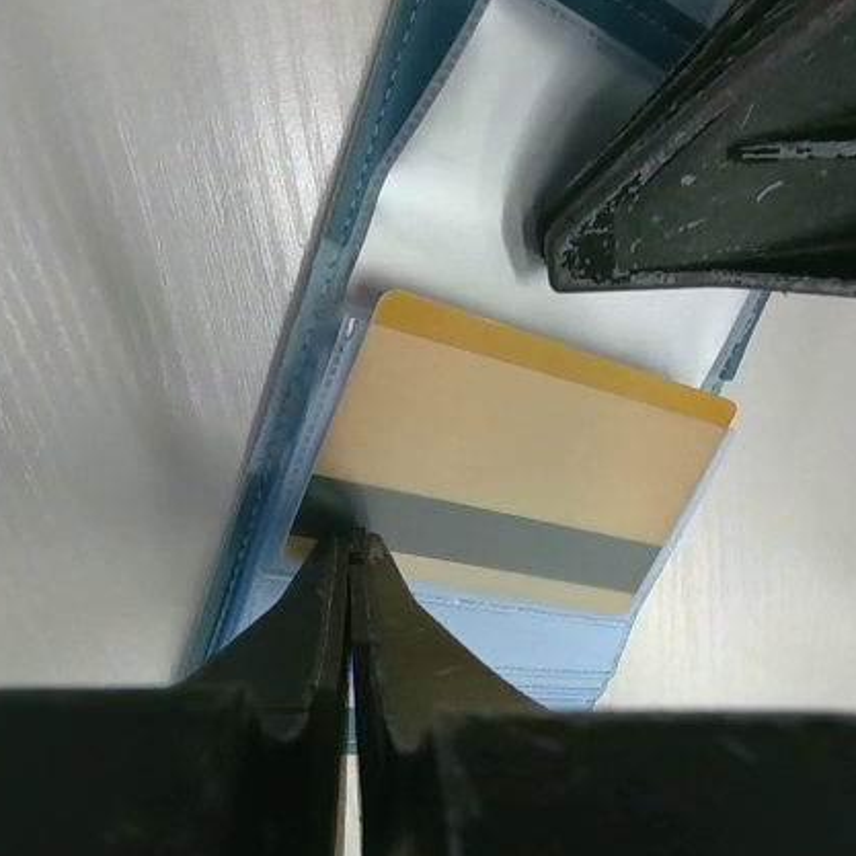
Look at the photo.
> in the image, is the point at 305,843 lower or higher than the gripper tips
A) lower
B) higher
A
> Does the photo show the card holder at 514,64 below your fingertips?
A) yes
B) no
B
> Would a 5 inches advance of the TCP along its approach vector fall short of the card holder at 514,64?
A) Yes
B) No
B
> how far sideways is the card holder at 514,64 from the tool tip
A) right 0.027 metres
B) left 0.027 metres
A
